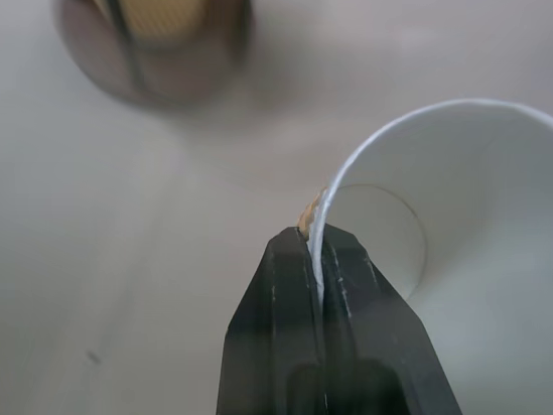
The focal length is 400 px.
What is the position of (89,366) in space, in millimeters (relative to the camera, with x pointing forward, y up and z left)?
(195, -79, 93)

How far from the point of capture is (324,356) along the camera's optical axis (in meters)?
0.065

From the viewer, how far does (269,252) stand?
0.246 ft

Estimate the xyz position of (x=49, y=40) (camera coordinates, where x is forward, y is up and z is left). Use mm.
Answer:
(219, 95, 129)

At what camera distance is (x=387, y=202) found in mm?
144

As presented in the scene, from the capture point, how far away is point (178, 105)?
227mm

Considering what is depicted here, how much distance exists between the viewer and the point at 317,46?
0.821ft

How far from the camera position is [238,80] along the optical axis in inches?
9.30

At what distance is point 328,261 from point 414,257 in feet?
0.287

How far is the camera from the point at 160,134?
0.732 feet

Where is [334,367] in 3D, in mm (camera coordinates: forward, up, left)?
(63, -25, -9)

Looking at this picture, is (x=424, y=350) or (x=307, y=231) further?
(x=307, y=231)

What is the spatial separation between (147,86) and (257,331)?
19.6 centimetres

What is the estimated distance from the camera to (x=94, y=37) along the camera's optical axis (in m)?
0.221

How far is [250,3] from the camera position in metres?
0.243

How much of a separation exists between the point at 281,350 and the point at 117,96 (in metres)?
0.203

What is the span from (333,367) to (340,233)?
0.084ft
